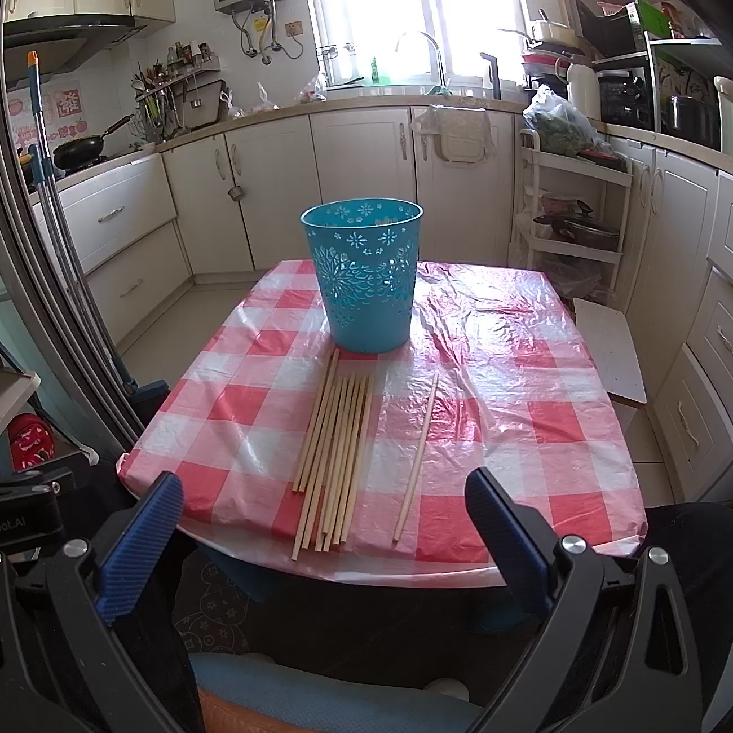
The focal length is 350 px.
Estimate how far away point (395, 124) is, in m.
0.964
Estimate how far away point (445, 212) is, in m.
1.130
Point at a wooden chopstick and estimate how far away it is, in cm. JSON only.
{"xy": [416, 464], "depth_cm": 27.8}
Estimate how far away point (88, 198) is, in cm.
91.2
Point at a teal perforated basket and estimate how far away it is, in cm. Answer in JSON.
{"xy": [363, 243], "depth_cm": 30.7}
